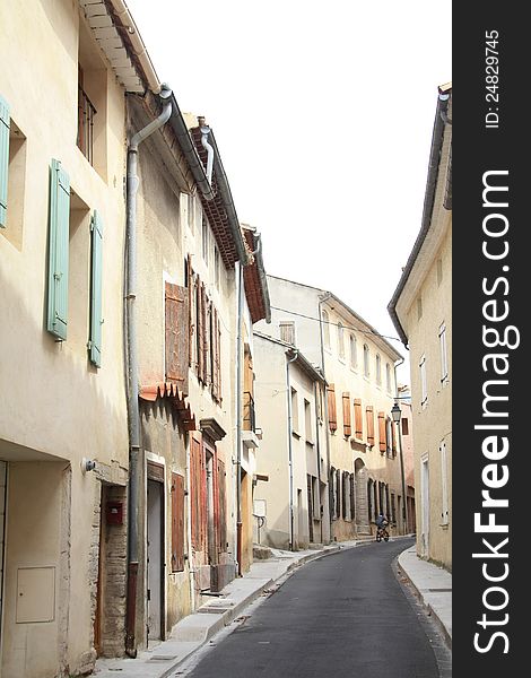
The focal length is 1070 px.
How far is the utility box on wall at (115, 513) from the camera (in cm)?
1150.0
